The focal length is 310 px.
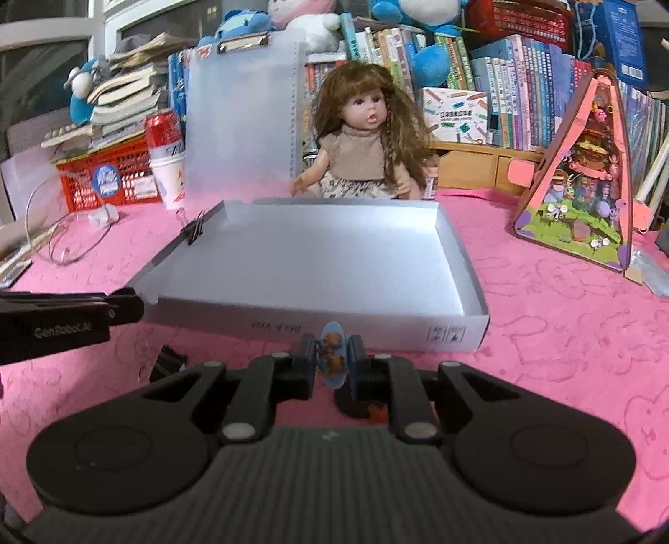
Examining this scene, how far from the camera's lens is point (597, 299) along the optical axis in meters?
0.24

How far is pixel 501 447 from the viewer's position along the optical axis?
0.05 metres

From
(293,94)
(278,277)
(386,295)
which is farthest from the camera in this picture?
(293,94)

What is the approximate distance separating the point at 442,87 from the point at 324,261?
0.41 metres

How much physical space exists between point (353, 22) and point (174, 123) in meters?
0.38

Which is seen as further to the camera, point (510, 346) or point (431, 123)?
point (431, 123)

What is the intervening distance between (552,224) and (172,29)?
1061 mm

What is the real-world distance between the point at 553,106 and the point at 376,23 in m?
0.38

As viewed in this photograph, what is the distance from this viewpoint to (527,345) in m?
0.21

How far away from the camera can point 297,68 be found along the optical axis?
433 mm

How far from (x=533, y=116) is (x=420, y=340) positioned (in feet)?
1.74

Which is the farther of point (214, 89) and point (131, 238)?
point (214, 89)

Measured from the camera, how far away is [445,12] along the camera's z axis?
42.1cm

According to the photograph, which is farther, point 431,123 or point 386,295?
point 431,123

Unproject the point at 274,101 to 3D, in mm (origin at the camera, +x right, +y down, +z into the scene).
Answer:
(-91, -269, 453)

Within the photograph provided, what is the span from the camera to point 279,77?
1.450 ft

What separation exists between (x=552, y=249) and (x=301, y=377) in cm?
39.6

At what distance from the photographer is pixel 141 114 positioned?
0.47 meters

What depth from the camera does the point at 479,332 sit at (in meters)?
0.20

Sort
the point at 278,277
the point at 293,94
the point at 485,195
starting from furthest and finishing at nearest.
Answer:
the point at 485,195, the point at 293,94, the point at 278,277

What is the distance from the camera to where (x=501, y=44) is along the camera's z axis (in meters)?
0.40

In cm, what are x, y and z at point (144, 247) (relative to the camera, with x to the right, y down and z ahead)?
(-26.1, -2.6, 38.1)

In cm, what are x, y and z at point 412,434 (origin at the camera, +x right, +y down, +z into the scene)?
(1.7, 3.4, 5.5)
